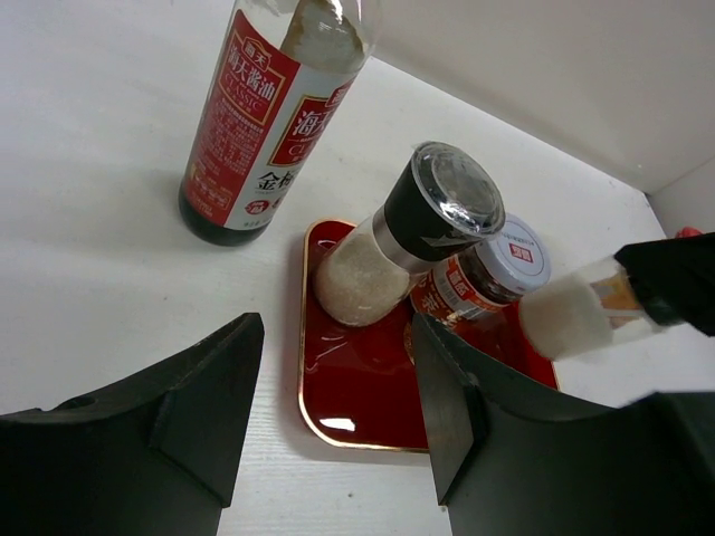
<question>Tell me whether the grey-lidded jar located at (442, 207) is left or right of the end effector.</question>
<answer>right</answer>
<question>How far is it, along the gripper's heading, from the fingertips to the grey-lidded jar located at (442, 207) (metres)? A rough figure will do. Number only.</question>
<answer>0.08</answer>
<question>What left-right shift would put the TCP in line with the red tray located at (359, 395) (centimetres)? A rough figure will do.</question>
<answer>1 right</answer>
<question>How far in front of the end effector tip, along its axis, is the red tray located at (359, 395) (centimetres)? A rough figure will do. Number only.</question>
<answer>4</answer>
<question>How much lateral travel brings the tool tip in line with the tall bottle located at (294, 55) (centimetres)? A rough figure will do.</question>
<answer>2 left</answer>
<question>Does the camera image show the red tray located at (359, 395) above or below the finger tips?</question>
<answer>Below</answer>
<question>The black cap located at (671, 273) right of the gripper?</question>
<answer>Yes</answer>
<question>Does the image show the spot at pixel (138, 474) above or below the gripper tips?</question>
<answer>Below</answer>
